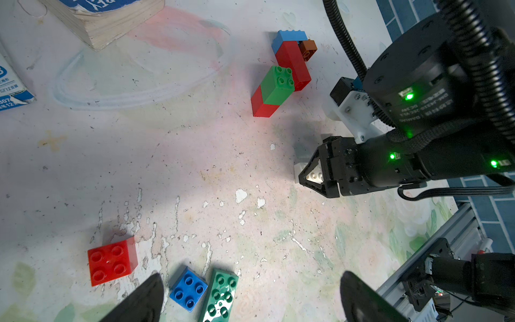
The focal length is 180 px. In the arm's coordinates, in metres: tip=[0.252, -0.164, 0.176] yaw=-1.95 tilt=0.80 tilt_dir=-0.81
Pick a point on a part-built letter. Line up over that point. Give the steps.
Part-built letter: pixel (280, 74)
Where the gripper would land: (202, 240)
Offset right in the image ≈ 0.080 m
Offset up in the image ≈ 0.209 m
Image right, in the arm's axes = (cos(yaw), sin(yaw)) = (cos(-1.95), sin(-1.95)) = (-0.370, -0.929)
Image up, in the arm's axes = (-sin(yaw), cos(yaw)) = (0.929, -0.370)
Move = offset right · image right + offset up · image up = 0.080 · (-0.370, -0.929) + 0.209 · (0.929, -0.370) = (0.165, -0.152) m
New position = tip + move = (0.252, -0.164) + (0.165, -0.152) = (0.417, -0.316) m
Length of the move = √(0.165² + (-0.152)²) = 0.224 m
Lined up already (within 0.02 m)? 0.224 ≥ 0.02, so no
